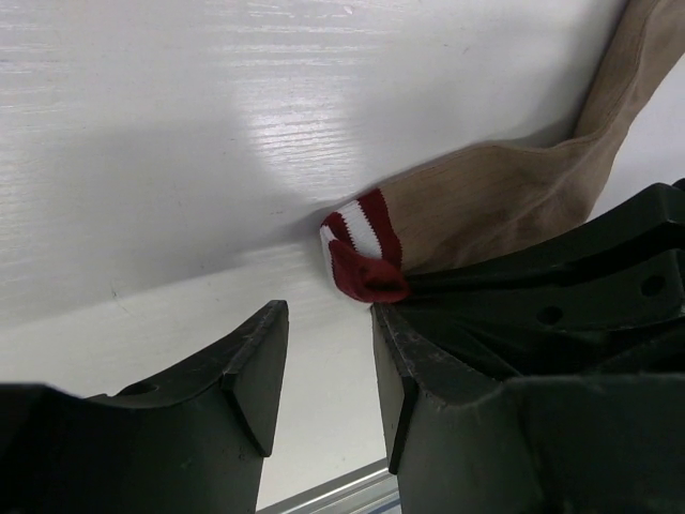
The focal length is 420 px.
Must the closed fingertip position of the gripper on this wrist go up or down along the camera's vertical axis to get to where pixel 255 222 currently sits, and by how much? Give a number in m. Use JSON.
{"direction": "up", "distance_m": 0.031}

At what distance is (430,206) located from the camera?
18.3cm

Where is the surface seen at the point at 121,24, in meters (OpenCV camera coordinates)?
(-0.058, -0.062, 0.108)

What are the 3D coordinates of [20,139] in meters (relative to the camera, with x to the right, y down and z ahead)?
(-0.087, -0.033, 0.111)

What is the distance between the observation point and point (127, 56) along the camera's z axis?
0.367 feet

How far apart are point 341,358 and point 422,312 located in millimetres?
59

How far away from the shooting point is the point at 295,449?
9.74 inches

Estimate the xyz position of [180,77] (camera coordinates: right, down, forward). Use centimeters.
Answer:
(-4.8, -5.4, 12.0)

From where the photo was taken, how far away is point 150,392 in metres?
0.071

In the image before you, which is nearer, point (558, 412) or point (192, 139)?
point (558, 412)

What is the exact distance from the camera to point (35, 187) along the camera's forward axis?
0.390ft

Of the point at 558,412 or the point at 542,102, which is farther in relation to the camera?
the point at 542,102

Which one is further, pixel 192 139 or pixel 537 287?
pixel 537 287

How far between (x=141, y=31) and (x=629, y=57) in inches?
7.59

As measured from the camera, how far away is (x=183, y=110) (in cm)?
12.5

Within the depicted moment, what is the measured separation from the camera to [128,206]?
0.133 meters

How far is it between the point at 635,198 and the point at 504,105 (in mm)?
65

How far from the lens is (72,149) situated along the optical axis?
118 mm

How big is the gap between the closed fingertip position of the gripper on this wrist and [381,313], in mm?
20

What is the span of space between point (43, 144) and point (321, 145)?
84mm

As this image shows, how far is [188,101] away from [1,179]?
0.181 ft

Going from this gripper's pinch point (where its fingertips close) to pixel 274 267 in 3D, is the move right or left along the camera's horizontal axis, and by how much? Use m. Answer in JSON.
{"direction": "left", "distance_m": 0.023}

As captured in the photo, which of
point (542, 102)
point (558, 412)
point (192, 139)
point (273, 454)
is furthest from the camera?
point (273, 454)

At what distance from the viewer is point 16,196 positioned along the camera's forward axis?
0.118 m

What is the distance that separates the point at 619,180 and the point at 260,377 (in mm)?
242

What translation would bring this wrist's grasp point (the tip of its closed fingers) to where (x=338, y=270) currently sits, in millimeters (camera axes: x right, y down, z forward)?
(3, -13, 20)

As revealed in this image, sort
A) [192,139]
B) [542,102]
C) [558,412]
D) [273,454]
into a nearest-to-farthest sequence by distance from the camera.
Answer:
[558,412] → [192,139] → [542,102] → [273,454]
